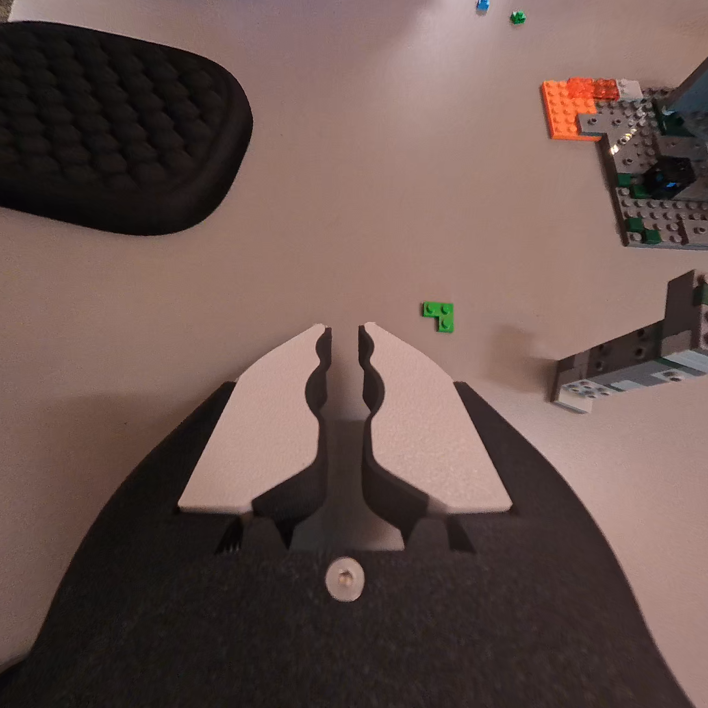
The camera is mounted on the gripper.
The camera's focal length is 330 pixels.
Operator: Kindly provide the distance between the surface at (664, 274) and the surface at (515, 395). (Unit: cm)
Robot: 12
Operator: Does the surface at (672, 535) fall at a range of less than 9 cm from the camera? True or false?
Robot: False
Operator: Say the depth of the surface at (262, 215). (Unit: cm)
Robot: 19
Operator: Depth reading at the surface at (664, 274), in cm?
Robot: 20
